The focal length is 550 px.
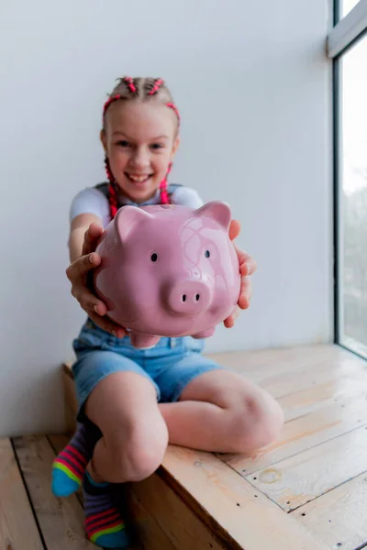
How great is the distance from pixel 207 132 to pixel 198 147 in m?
0.05

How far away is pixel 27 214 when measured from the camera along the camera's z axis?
4.08 ft

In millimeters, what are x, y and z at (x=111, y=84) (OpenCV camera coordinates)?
(-169, -448, 1284)

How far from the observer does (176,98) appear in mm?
1346

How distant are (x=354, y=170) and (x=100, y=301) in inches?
41.8

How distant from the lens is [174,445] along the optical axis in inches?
35.7

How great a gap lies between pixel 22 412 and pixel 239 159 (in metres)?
0.83

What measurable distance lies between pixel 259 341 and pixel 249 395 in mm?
592

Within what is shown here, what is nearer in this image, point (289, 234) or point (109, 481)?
point (109, 481)

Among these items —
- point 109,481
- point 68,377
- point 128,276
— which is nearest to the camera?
point 128,276

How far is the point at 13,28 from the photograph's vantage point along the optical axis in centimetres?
120

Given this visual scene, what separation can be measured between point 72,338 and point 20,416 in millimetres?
215

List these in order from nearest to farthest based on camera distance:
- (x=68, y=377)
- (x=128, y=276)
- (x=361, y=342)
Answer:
(x=128, y=276), (x=68, y=377), (x=361, y=342)

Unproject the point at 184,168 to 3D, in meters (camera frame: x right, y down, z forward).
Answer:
(0.00, -0.27, 1.37)

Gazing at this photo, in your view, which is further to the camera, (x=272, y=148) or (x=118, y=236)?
(x=272, y=148)

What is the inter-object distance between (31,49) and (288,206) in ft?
2.47

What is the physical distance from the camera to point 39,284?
126 centimetres

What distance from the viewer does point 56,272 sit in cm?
127

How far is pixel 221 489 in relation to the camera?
2.51 ft

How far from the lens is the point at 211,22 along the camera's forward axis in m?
1.36

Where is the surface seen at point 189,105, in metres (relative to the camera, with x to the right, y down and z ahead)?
(0.01, -0.42, 1.36)

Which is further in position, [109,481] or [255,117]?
[255,117]

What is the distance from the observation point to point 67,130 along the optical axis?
126 cm
